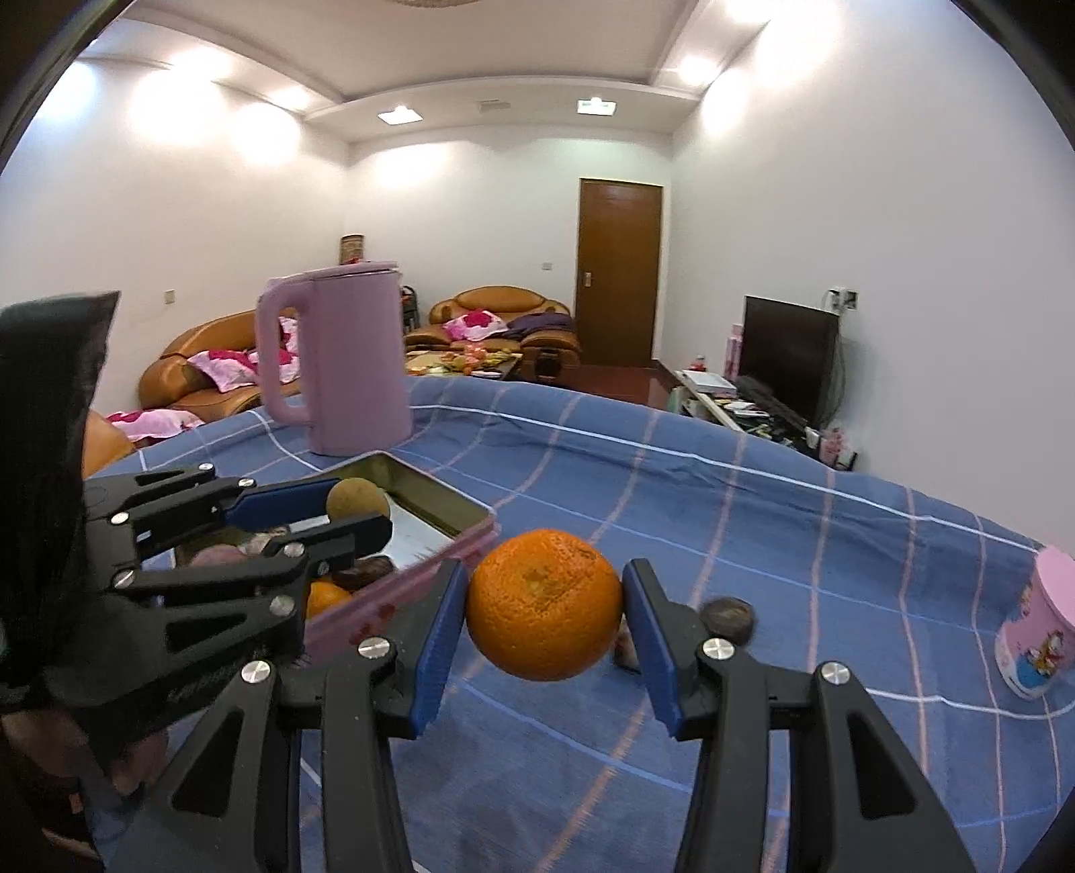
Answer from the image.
<question>Which wording, farther from or closer to, turns 'the orange fruit at (546, 595) is ___ the lens than the handle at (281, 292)' into an incorrect statement?</question>
<answer>farther from</answer>
<question>Would the claim 'the orange fruit at (546, 595) sits to the left of the handle from the camera's view' be a mistake?</question>
<answer>yes</answer>
<question>If the image were wrongly displayed as its mirror image, which way would one look from the handle to find the orange fruit at (546, 595), right or left?</question>
<answer>left</answer>
